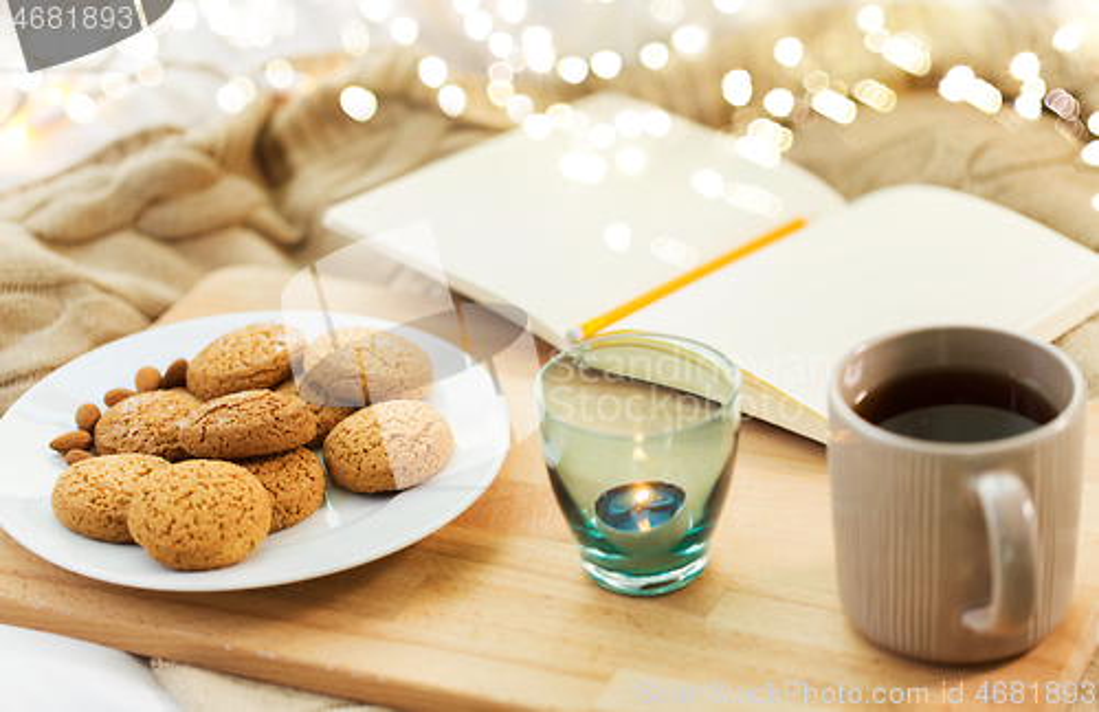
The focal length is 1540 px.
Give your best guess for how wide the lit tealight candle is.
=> About 3.5cm
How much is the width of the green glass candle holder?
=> About 7.5cm
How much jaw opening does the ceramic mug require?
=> About 8.5cm
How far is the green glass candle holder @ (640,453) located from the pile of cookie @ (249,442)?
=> About 16.9cm
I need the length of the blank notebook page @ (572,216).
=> About 28.7cm
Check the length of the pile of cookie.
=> About 16.9cm
